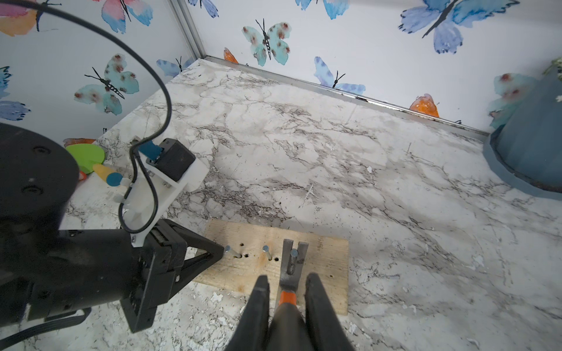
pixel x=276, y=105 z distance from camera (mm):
465
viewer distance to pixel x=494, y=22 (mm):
288
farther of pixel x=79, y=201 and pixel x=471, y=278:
pixel x=79, y=201
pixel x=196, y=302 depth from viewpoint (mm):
273
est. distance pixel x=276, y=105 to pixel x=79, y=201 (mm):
442
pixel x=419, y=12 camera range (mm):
325
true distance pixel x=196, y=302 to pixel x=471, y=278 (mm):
364
